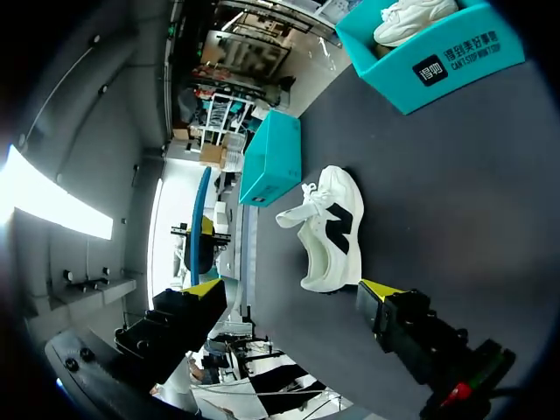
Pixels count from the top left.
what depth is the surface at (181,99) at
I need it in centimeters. I'd estimate 235.3 centimeters.
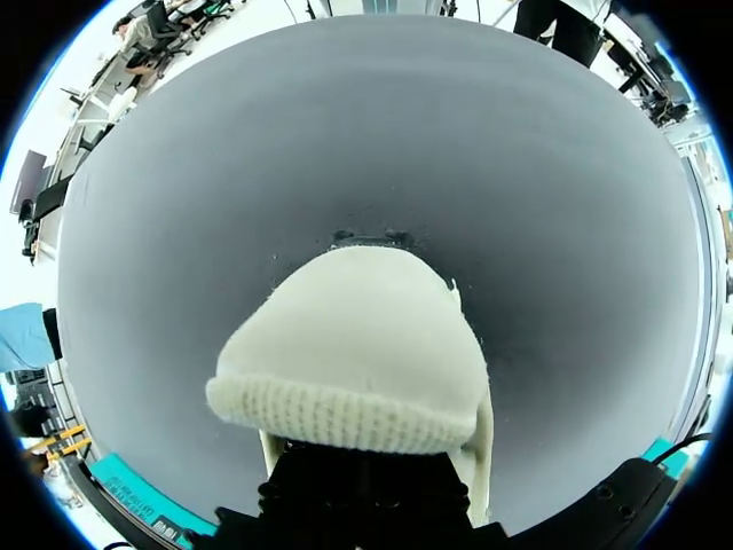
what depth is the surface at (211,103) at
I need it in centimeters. I'd estimate 15.7 centimeters.
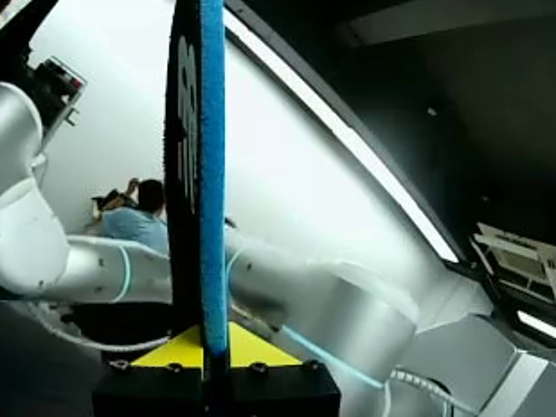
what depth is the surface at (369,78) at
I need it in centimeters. I'd estimate 326.1 centimeters.
